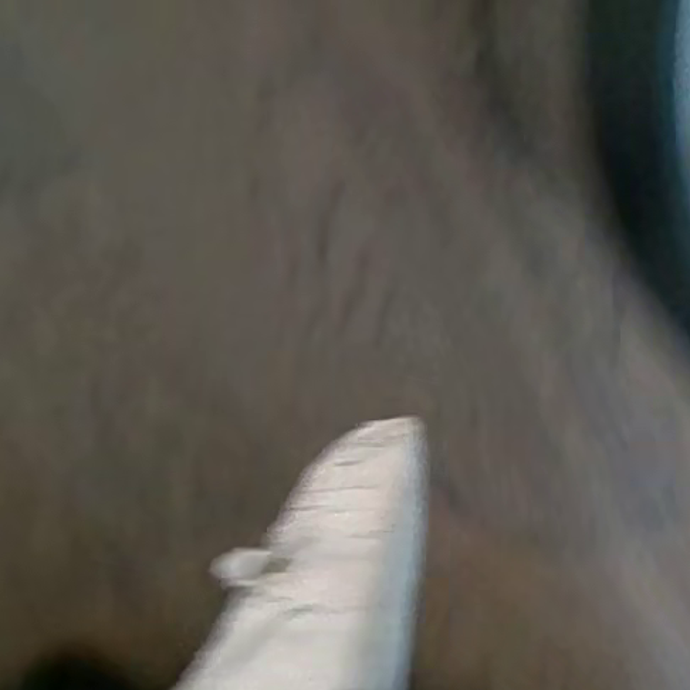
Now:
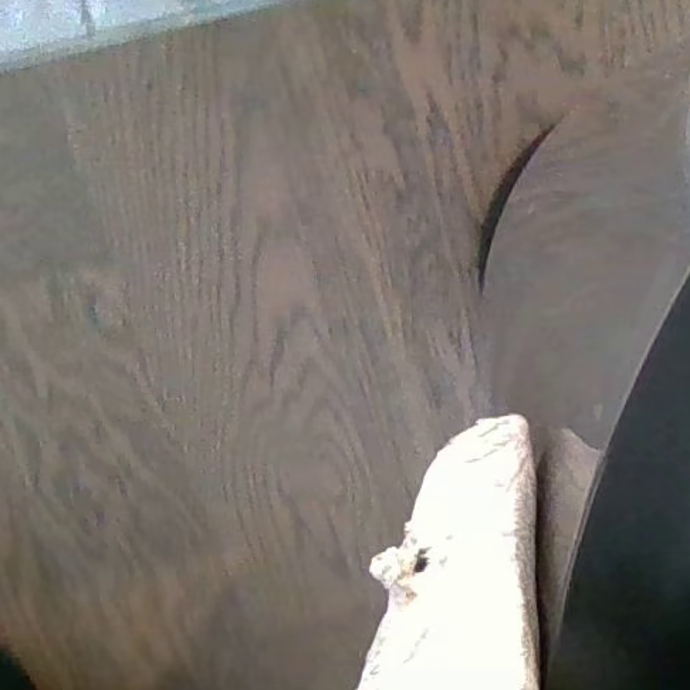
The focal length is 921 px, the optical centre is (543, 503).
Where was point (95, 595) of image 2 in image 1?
[179, 574]
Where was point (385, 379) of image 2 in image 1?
[467, 251]
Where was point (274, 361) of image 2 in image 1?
[322, 254]
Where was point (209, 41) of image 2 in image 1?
out of view
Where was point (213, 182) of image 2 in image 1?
[189, 22]
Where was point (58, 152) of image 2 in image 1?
out of view
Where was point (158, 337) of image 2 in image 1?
[171, 251]
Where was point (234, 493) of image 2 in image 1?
[310, 429]
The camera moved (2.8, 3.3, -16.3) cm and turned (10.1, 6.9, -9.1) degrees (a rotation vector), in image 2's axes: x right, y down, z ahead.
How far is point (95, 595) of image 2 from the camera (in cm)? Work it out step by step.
Match in image 1: (179, 574)
Lens distortion: small
Without the rotation = (179, 574) rotated by (-10.1, -6.9, 9.1) degrees = (12, 676)
Parallax in x = 12 - 95 = -83 px
Pixels from centre = 12 - 543 = -531 px
Depth = (focal length * move right - pixels from centre * move ahead) / parallax = (921 * 2.8 - (-531) * (-16.3)) / (-83) = (2578.8 - 8655.3) / (-83) = -6076.5 / (-83) = 73.2 cm
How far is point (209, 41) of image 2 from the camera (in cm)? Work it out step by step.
Match in image 1: out of view, so can't triangulate
Estimated depth ~ 62.7 cm
